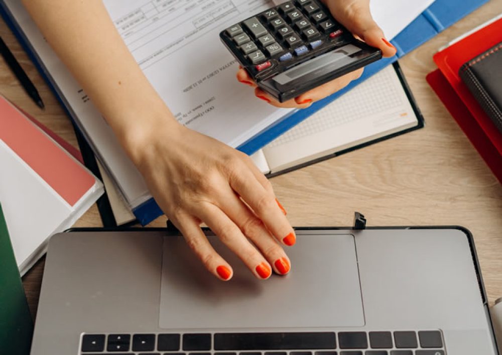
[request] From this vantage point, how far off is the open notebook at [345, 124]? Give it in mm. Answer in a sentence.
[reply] The distance from the camera to the open notebook at [345, 124] is 694 millimeters.
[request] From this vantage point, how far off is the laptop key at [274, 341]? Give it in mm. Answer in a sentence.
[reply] The distance from the camera to the laptop key at [274, 341] is 604 millimeters.
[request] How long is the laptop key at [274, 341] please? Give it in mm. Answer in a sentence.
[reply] The estimate for the length of the laptop key at [274, 341] is 93 millimeters.
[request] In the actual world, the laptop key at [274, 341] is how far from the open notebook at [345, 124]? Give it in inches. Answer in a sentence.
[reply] A string stretched from the laptop key at [274, 341] to the open notebook at [345, 124] would measure 8.1 inches.
